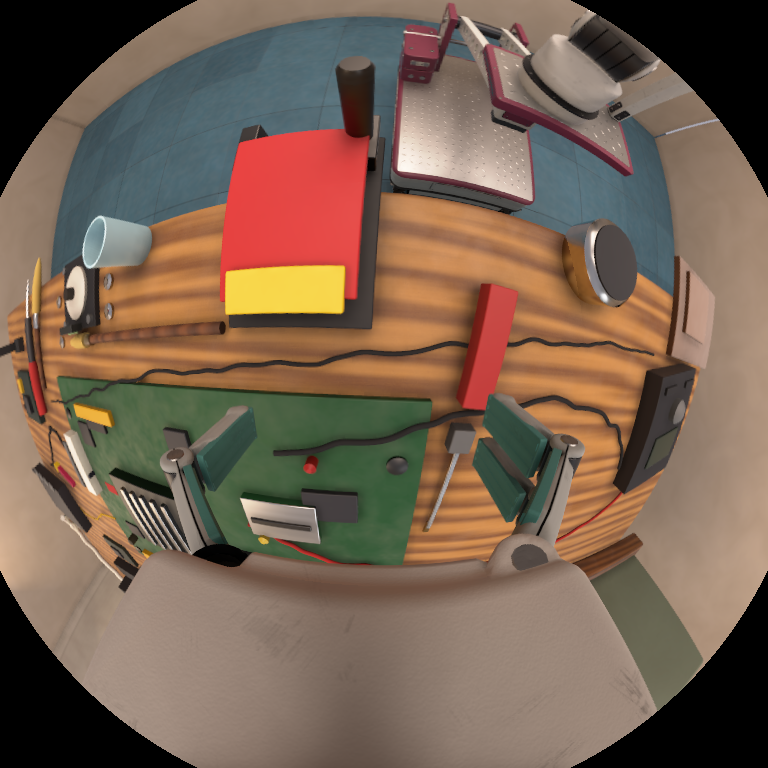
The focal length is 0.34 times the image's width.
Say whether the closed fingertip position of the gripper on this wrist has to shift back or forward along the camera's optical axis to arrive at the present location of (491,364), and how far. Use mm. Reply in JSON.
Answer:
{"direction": "forward", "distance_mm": 134}

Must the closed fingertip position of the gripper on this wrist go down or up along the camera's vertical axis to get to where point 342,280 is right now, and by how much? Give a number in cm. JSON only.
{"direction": "up", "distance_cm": 10.6}

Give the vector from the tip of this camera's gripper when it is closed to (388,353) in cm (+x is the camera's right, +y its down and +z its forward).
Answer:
(1.3, -5.6, 15.4)

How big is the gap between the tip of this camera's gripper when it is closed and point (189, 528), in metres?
0.093

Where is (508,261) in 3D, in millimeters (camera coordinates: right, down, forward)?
(148, -145, 257)

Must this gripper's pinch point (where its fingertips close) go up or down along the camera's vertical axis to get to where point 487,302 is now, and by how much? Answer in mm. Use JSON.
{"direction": "up", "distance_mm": 106}

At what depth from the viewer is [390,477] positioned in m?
0.329

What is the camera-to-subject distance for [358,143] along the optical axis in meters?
0.156

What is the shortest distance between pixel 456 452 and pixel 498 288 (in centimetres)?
20.2

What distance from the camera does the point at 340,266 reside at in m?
0.190

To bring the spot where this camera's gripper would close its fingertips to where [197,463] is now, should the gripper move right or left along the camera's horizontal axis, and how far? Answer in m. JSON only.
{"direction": "left", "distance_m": 0.067}

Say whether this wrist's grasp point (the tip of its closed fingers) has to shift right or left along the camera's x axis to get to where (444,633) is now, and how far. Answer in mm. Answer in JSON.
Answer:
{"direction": "right", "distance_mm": 16}

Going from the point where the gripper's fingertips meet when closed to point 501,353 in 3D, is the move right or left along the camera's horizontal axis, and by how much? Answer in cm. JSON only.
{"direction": "right", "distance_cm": 13.6}

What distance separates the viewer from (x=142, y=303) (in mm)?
243

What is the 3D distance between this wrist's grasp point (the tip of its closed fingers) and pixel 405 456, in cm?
20.6

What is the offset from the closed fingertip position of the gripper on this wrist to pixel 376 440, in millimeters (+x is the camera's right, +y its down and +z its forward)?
(-1, 44, 173)

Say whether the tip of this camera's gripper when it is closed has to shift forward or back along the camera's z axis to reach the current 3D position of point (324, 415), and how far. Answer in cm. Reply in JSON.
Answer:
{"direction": "forward", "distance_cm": 16.7}

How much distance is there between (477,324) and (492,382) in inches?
2.62

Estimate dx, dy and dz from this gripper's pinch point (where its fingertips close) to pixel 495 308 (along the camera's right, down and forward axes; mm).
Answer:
(123, -101, 112)

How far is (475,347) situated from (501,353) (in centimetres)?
3.1
